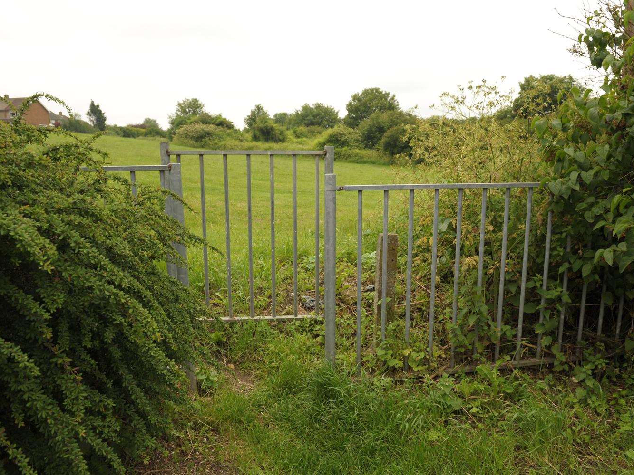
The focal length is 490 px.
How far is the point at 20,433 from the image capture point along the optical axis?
1.92 meters

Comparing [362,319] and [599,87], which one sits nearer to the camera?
[599,87]

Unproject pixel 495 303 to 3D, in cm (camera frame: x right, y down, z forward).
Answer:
(132, 49, 361)

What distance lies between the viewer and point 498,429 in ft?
9.66

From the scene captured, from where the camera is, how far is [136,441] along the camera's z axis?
2164mm

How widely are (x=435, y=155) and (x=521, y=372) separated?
2268 mm

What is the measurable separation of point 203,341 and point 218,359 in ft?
0.96

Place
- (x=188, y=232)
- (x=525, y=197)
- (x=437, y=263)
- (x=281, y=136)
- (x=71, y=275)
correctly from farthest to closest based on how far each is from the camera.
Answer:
1. (x=281, y=136)
2. (x=437, y=263)
3. (x=525, y=197)
4. (x=188, y=232)
5. (x=71, y=275)

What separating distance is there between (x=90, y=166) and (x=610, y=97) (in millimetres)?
3069

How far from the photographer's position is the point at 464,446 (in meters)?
2.72

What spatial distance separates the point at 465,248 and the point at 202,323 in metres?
2.06

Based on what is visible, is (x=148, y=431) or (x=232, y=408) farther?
(x=232, y=408)

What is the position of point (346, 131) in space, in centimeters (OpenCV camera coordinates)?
(164, -577, 2679)

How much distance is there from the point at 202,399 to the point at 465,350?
1.88 meters

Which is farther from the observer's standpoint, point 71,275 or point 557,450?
point 557,450

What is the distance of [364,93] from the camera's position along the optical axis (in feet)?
146

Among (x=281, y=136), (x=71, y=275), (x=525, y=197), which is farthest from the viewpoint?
(x=281, y=136)

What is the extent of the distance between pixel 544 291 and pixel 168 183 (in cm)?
265

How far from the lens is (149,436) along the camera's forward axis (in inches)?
88.1

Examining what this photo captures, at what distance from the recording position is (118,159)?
51.7ft

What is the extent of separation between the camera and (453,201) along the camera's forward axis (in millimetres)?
4085

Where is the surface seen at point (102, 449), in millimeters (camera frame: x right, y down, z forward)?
(-850, 840, 1967)

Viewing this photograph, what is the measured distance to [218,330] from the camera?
3975 millimetres
